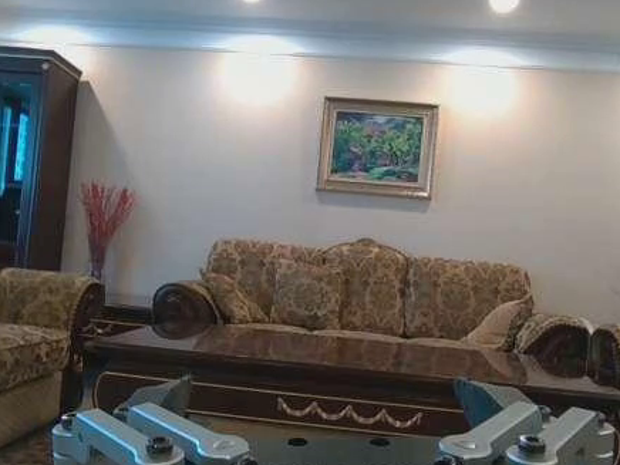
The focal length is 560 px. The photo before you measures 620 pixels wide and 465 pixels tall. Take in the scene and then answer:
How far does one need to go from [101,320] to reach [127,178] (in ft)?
4.36

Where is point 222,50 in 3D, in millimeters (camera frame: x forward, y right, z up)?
(4072, -636, 1314)

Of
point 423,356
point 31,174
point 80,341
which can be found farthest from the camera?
point 31,174

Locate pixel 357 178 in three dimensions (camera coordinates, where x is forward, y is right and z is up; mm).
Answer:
(3930, 327, 376)

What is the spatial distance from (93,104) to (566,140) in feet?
11.05

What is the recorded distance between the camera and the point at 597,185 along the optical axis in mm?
3818

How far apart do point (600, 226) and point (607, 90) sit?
0.94 metres

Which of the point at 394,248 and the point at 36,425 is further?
the point at 394,248

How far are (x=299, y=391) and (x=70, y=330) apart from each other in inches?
47.78

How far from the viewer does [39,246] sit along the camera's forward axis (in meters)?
3.73

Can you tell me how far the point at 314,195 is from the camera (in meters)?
3.95

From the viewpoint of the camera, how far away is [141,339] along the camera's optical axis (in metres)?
1.91

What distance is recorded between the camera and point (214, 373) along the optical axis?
1786 millimetres

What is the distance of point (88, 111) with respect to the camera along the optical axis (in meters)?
4.10

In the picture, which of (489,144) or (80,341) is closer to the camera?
(80,341)

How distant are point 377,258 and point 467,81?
1.41 metres

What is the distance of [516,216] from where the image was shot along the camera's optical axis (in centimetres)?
383.8

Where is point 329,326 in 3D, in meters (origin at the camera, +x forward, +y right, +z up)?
(3.376, 0.113, -0.572)

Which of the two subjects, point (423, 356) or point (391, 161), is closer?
point (423, 356)

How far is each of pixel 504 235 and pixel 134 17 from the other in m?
3.08

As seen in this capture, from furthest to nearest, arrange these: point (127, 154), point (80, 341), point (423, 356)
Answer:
1. point (127, 154)
2. point (80, 341)
3. point (423, 356)

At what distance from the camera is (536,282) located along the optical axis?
3.79m

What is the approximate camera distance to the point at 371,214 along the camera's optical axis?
12.831ft
